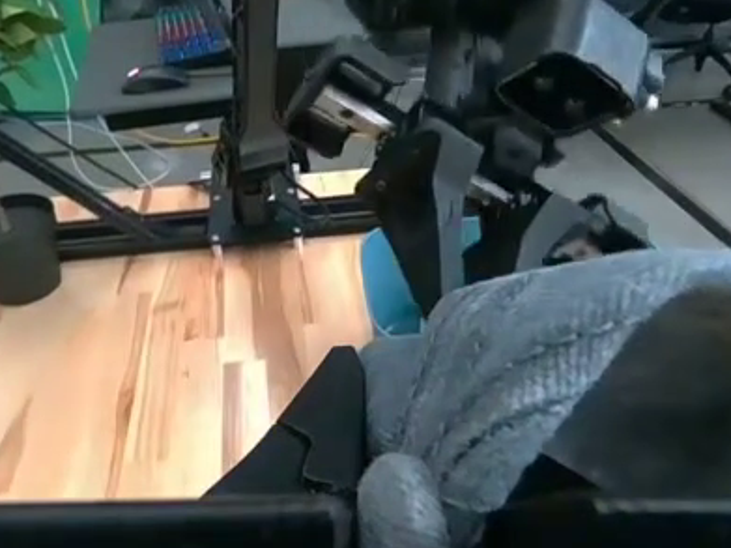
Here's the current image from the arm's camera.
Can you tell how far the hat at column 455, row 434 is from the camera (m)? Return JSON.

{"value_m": 0.072}

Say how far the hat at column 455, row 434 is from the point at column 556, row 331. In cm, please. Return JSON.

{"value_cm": 2.1}

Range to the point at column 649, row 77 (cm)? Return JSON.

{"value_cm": 26.7}

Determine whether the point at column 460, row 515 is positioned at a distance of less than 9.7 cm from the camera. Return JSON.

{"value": true}

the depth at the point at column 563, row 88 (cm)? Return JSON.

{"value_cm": 26.3}

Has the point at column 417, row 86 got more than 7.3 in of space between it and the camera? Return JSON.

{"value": true}

